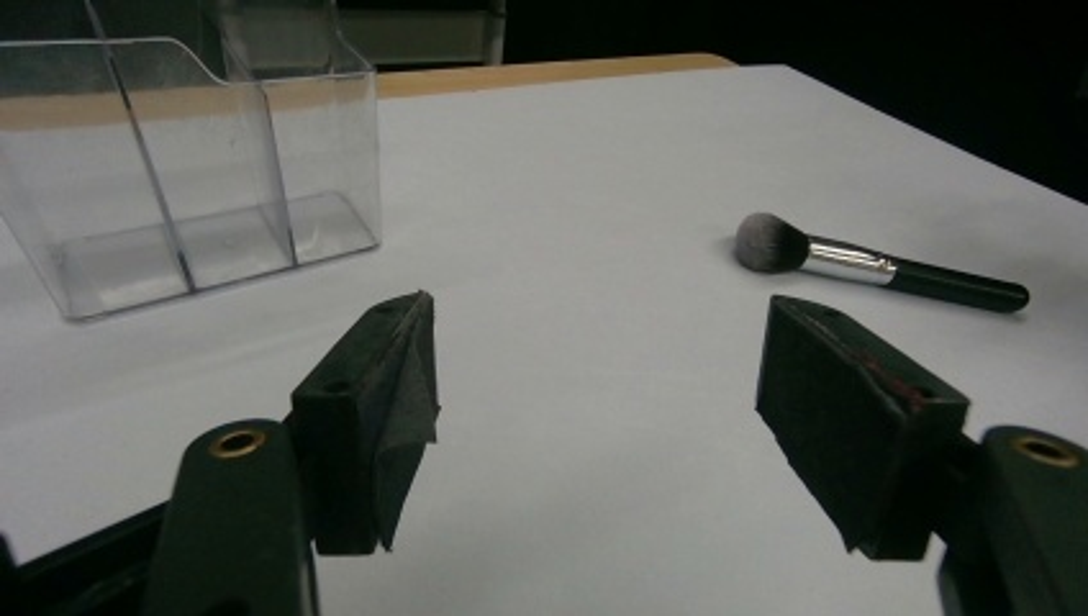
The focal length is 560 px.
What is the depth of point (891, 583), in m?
0.182
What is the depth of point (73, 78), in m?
0.167
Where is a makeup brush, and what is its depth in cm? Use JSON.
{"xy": [776, 247], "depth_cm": 29.8}
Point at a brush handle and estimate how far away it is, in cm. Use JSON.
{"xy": [919, 278], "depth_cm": 30.4}
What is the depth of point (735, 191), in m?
0.380
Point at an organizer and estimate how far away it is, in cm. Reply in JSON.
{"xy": [191, 109], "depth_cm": 18.8}
